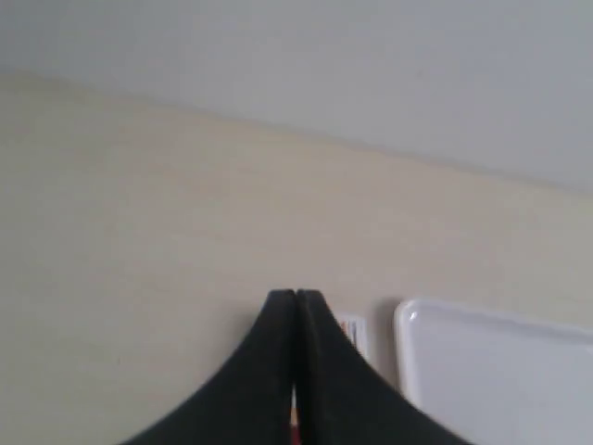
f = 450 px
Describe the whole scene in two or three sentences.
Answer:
A dark gripper reaches in from the bottom of the view over a plain, light beige surface. A pale tray with a raised, rounded rim sits at the lower right, and a small object with white and orange-red parts is mostly hidden behind the gripper. A plain greyish area fills the top of the view.
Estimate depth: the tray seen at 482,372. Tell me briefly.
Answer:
40.9 cm, roughly.
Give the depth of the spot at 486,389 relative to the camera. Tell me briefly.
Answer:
39.7 cm from the camera.
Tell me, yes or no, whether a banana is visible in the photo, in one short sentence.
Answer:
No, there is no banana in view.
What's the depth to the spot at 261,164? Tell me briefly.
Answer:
57.2 cm.
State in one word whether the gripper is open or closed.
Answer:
Closed
